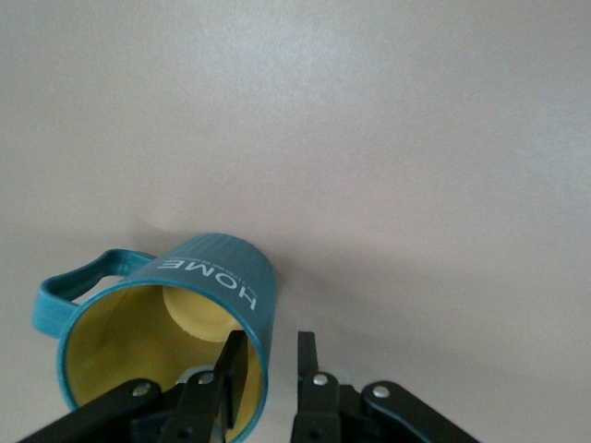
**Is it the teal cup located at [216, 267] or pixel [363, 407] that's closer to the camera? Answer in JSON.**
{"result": "pixel [363, 407]"}

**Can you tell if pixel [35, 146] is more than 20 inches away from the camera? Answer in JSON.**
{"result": false}

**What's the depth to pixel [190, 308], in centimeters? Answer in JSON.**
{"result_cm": 22.3}

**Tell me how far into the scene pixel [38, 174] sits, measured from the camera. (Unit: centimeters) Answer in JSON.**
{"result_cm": 22.0}

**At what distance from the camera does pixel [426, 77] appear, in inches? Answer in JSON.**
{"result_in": 8.1}

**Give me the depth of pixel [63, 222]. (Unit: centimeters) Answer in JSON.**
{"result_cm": 22.5}

